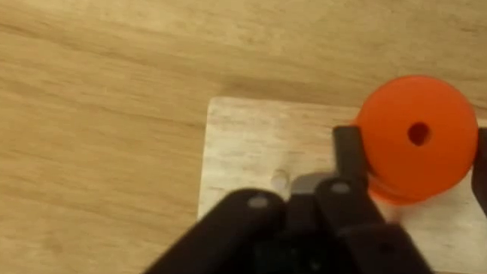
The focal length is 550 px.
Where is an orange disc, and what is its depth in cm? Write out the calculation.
Location: (417, 125)
Edge pixels: (406, 77), (432, 196)
Span in pixels = √((432 - 406)² + (196 - 77)²) = 122 px
True span ≈ 3.5 cm
Distance from the camera = focal length · true span / span in pixels = 550 · 3.5 / 122 = 15.8 cm
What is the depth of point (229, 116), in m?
0.20
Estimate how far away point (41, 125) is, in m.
0.20
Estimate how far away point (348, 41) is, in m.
0.21
